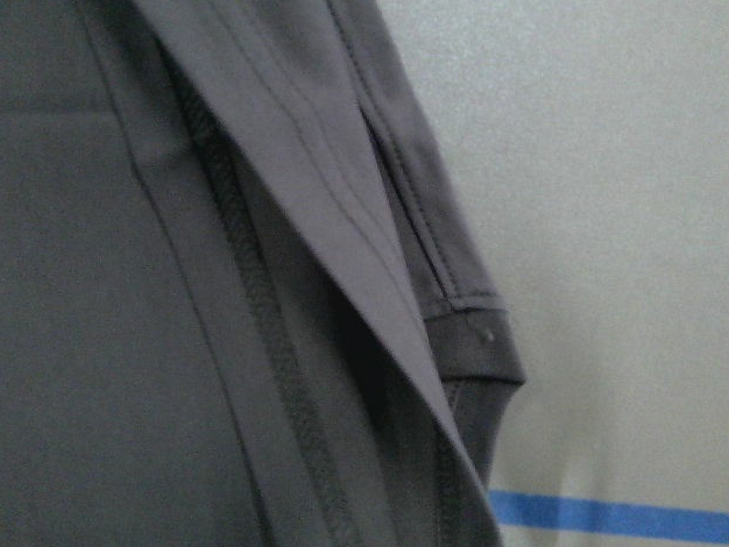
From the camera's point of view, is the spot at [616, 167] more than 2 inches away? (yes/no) Yes.
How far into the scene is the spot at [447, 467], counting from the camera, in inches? About 5.6 inches.
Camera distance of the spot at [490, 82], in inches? About 5.8 inches.
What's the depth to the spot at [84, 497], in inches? About 5.4 inches.
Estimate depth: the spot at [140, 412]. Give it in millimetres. About 137 millimetres.
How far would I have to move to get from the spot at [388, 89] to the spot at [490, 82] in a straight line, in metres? About 0.029 metres.
